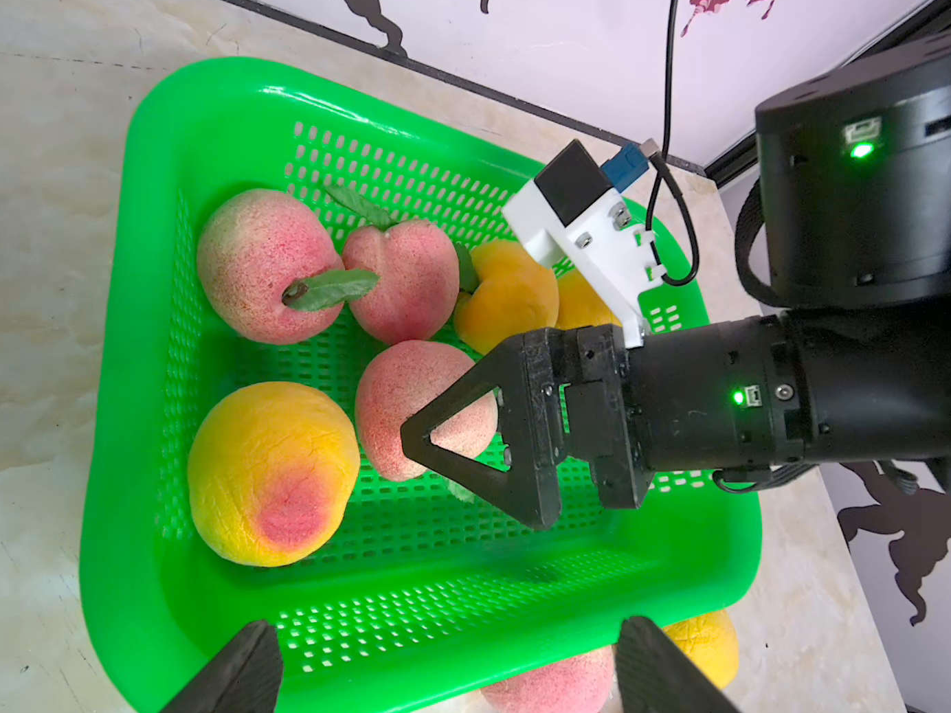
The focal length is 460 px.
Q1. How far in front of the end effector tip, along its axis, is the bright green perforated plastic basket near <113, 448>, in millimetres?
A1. 58 mm

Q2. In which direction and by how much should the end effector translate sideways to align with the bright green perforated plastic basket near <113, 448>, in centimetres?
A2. Left by 10.2 cm

